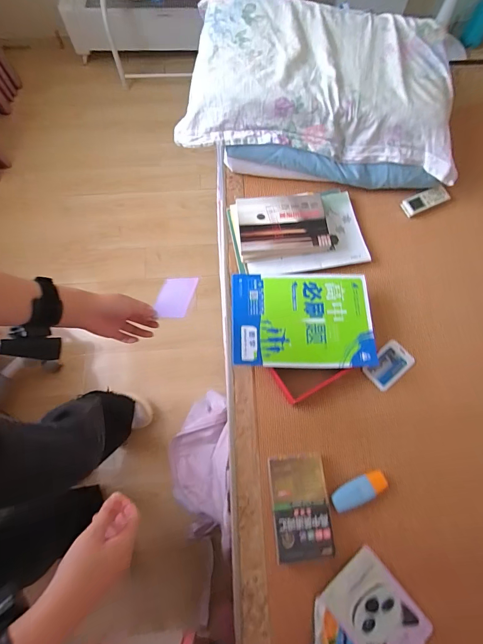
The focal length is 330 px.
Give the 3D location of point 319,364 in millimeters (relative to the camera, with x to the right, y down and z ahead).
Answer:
(160, 86, 676)

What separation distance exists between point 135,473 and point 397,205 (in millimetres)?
1124

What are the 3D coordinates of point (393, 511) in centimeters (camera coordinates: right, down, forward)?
(29.4, 36.6, 64.2)

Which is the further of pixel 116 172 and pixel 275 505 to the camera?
pixel 116 172

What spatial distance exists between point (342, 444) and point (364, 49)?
0.911m

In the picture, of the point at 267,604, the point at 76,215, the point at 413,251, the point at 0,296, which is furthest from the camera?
the point at 76,215

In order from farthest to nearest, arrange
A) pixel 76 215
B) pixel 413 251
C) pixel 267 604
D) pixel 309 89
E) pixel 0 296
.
pixel 76 215, pixel 413 251, pixel 309 89, pixel 267 604, pixel 0 296

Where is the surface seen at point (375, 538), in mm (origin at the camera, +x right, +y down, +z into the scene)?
(253, 408, 624)

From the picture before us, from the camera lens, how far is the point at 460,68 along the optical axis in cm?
102.2

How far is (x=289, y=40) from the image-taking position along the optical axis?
0.774 meters

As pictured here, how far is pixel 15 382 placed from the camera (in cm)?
113.9

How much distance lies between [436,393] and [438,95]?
68.3 cm

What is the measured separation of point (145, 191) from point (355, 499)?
142.7 cm

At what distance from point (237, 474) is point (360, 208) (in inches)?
28.03

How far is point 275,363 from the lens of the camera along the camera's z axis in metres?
0.667

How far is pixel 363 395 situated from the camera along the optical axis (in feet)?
2.397

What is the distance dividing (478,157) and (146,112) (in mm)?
1508

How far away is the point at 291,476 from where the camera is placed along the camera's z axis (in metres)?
0.623

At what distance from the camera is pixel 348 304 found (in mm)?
721

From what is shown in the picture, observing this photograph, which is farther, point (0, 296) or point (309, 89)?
point (309, 89)

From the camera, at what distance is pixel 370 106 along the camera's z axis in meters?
0.748

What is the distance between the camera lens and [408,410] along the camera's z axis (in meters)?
0.718

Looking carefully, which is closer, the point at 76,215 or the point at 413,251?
the point at 413,251
